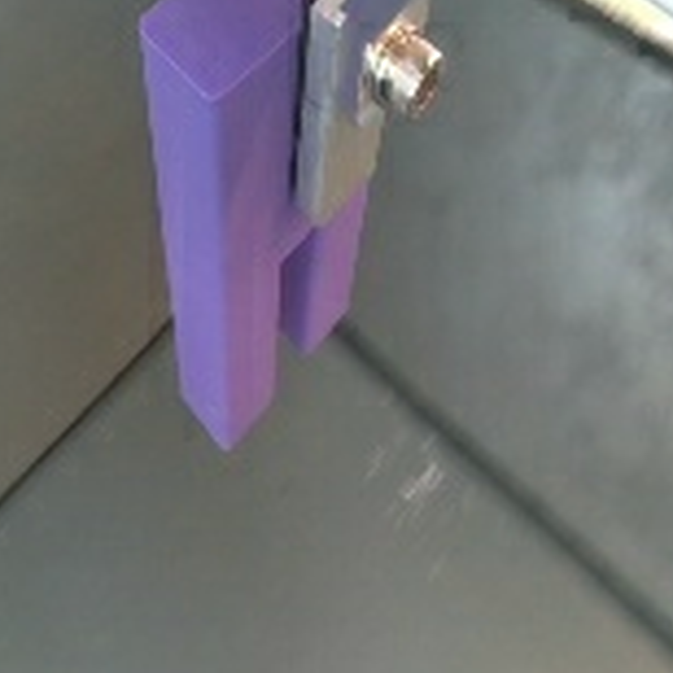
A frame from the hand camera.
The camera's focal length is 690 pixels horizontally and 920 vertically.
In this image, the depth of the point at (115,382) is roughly 43.8 cm.
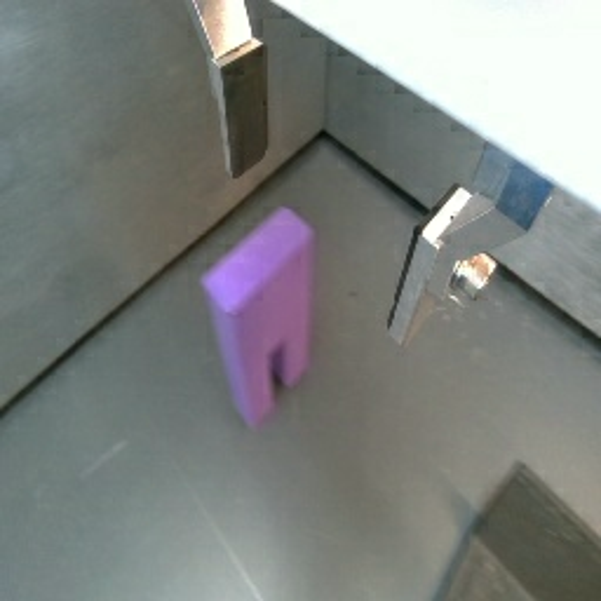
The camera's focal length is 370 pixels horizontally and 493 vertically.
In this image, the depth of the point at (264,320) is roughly 18.4 cm.
